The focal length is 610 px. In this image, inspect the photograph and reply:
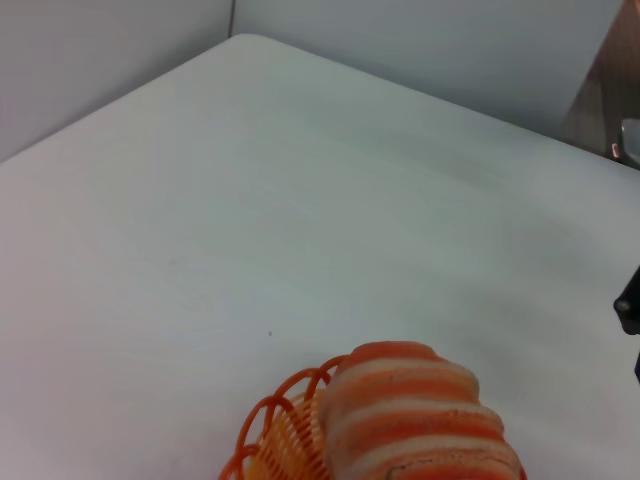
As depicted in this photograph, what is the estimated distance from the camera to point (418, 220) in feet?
1.535

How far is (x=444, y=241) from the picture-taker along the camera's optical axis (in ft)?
1.486

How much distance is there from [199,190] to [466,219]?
20.9 centimetres

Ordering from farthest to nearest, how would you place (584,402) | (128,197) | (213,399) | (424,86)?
(424,86), (128,197), (584,402), (213,399)

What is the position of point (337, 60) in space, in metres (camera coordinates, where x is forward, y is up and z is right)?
(0.699, 0.209, 0.028)

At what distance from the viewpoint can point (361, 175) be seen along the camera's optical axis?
50.3 centimetres

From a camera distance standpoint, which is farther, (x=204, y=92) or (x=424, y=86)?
(x=424, y=86)

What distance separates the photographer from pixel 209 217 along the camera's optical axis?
416 millimetres

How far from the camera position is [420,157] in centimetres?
55.0

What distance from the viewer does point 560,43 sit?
24.29 inches

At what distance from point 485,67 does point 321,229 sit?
1.090 feet

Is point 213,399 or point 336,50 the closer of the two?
point 213,399

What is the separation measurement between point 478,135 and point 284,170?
0.763 ft

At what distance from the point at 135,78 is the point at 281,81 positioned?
0.146 meters

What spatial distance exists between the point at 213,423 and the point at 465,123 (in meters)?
0.447

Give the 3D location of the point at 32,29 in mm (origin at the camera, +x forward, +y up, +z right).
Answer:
(401, 139, -183)

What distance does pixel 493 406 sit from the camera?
336mm

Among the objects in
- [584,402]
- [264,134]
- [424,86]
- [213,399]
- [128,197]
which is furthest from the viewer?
[424,86]

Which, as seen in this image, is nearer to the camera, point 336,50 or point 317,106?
point 317,106

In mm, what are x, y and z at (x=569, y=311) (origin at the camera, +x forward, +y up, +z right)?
(417, -47, 174)

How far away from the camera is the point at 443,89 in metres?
0.678

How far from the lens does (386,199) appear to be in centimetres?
48.1

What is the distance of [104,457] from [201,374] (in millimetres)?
62
